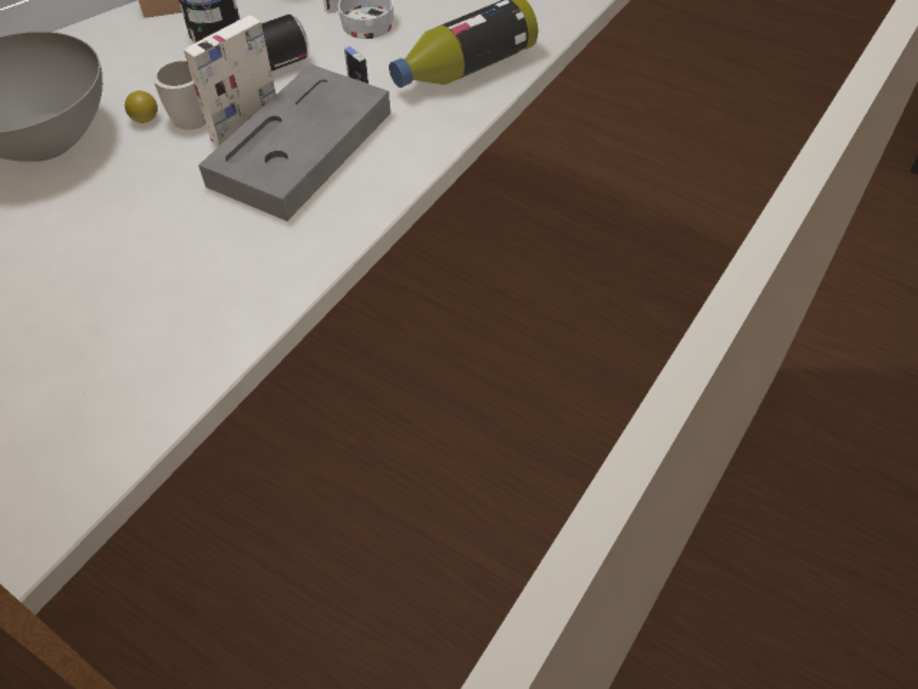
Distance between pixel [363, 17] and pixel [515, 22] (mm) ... 213 millimeters
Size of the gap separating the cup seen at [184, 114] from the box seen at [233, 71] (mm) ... 22 millimeters
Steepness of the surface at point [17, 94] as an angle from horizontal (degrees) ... 49°
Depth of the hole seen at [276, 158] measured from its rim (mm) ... 8 millimeters
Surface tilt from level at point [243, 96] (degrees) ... 90°
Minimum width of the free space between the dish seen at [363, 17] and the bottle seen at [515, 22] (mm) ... 84 millimeters
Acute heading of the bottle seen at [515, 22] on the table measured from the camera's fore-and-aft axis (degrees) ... 55°
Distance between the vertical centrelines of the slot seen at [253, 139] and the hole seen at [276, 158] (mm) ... 42 millimeters
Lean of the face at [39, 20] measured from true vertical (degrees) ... 0°
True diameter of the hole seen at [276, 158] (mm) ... 25 millimeters
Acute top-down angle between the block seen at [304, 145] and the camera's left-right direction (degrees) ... 61°
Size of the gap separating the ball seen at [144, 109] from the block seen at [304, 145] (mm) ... 115 millimeters
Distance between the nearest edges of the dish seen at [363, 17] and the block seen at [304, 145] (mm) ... 105 millimeters
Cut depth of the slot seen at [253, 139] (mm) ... 7 millimeters
